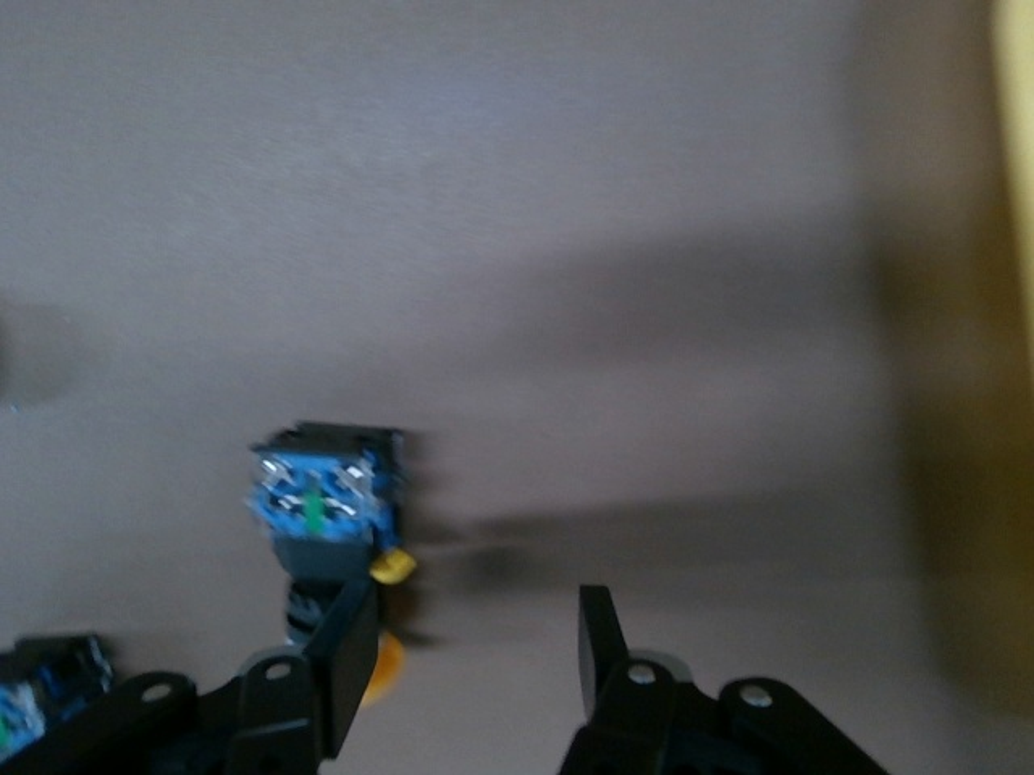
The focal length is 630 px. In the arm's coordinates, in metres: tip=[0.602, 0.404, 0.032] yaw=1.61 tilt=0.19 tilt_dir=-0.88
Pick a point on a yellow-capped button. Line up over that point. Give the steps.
Yellow-capped button: pixel (393, 567)
Where the gripper would land: (502, 555)
Error right in the image ≈ -0.027 m
Error up in the image ≈ 0.007 m
Image right, in the arm's axes = (cos(yaw), sin(yaw)) = (cos(1.61), sin(1.61)) = (-0.039, 0.999)
Image up, in the arm's axes = (-sin(yaw), cos(yaw)) = (-0.999, -0.039)
Move = error right × image right + error up × image up = -0.027 × (-0.039, 0.999) + 0.007 × (-0.999, -0.039) = (-0.006, -0.027) m
Target = tip + move = (0.602, 0.404) + (-0.006, -0.027) = (0.596, 0.377) m
Distance to move = √((-0.006)² + (-0.027)²) = 0.028 m
Already lined up (within 0.02 m)? 0.028 ≥ 0.02, so no
